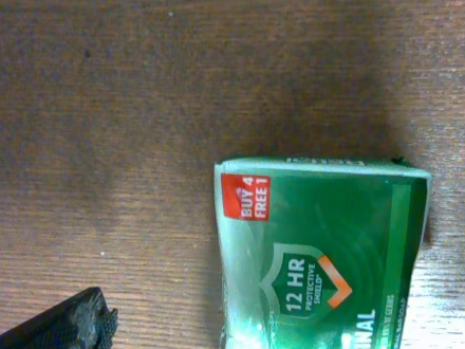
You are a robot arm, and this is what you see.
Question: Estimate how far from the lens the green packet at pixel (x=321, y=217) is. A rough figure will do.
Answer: 3 inches

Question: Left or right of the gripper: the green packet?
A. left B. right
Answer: B

